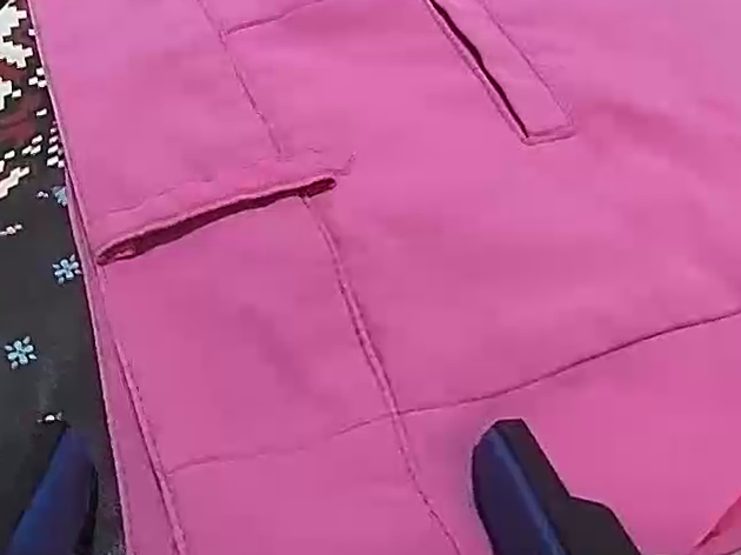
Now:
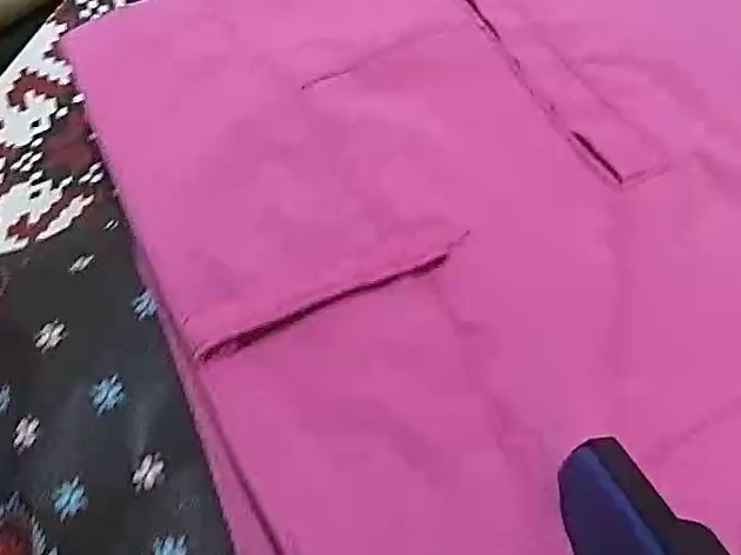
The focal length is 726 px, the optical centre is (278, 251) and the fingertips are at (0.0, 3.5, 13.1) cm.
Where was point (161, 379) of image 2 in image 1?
[69, 338]
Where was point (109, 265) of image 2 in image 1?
[36, 232]
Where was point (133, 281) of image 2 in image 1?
[62, 244]
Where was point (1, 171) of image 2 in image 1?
out of view
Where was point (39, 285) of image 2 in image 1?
out of view
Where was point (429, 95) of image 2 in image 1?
[353, 48]
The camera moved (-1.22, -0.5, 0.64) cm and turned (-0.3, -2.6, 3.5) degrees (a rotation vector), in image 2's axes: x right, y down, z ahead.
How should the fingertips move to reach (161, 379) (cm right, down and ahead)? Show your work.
In image 1: (69, 338)
Lens distortion: too large to triangulate
Depth ≈ 13.9 cm
Right of the camera = (x - centre x) × depth / focal length = (161 - 278) × 13.9 / 726 = -2.2 cm
Down from the camera = (y - centre y) × depth / focal length = (379 - 251) × 13.9 / 726 = 2.5 cm
From the fingertips = (right, down, depth) - fingertips = (-2.2, 2.5, 13.9) - (0.0, 3.5, 13.1) = (-2.2, -1.0, 0.8) cm
If I closed now, would that point be between the fingertips? maybe
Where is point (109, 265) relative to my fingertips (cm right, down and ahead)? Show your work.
In image 1: (36, 232)
Lens distortion: too large to triangulate
Depth ≈ 16.1 cm
Right of the camera = (x - centre x) × depth / focal length = (109 - 278) × 16.1 / 726 = -3.7 cm
Down from the camera = (y - centre y) × depth / focal length = (265 - 251) × 16.1 / 726 = 0.3 cm
From the fingertips = (right, down, depth) - fingertips = (-3.7, 0.3, 16.1) - (0.0, 3.5, 13.1) = (-3.7, -3.2, 3.0) cm
If I closed now, would that point be between the fingertips? no
